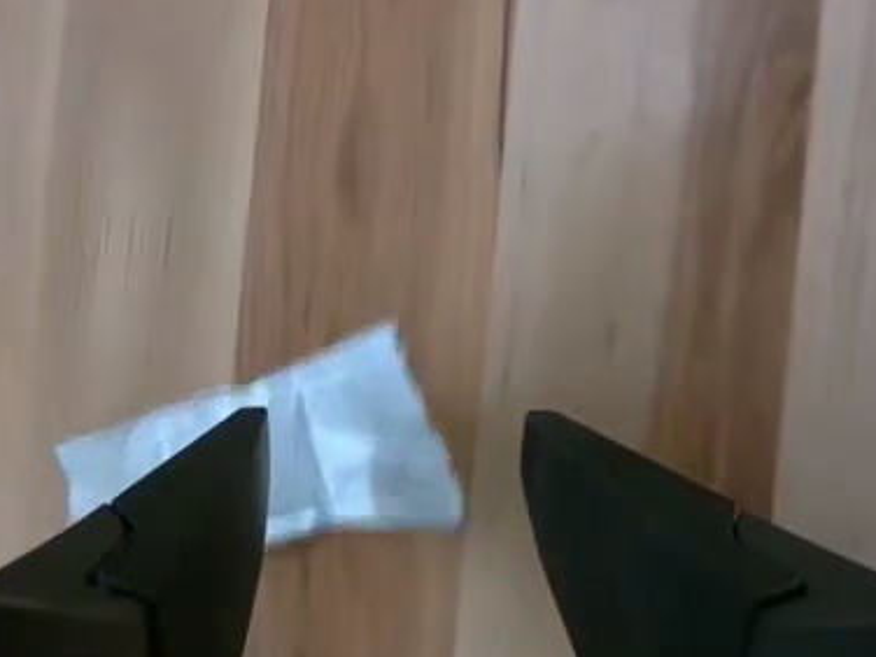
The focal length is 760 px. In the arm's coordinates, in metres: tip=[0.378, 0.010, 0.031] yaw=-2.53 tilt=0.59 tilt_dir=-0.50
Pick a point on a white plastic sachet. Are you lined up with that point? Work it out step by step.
White plastic sachet: at (362, 471)
Going straight down, the gripper lands at: (415, 457)
Offset right in the picture ≈ -0.009 m
Offset up in the picture ≈ -0.002 m
Picture right, in the arm's axes = (cos(yaw), sin(yaw)) = (cos(-2.53), sin(-2.53)) = (-0.819, -0.574)
Picture up, in the arm's axes = (-sin(yaw), cos(yaw)) = (0.574, -0.819)
Move = offset right · picture right + offset up · picture up = -0.009 · (-0.819, -0.574) + (-0.002) · (0.574, -0.819) = (0.006, 0.007) m
Target = tip + move = (0.378, 0.010) + (0.006, 0.007) = (0.384, 0.017) m
Length of the move = √(0.006² + 0.007²) = 0.009 m
Lined up (within 0.02 m)? 0.009 < 0.02, so yes
